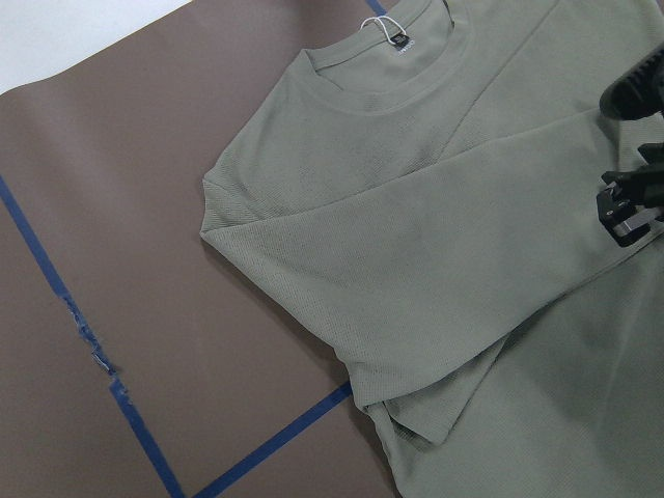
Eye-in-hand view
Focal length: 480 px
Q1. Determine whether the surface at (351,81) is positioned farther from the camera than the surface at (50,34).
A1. no

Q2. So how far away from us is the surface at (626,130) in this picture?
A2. 45.2 centimetres

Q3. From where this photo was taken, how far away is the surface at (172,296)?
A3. 40.8 centimetres

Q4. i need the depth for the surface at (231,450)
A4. 37.4 centimetres

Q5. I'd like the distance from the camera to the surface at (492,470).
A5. 37.1 centimetres

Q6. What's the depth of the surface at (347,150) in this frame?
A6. 44.8 centimetres

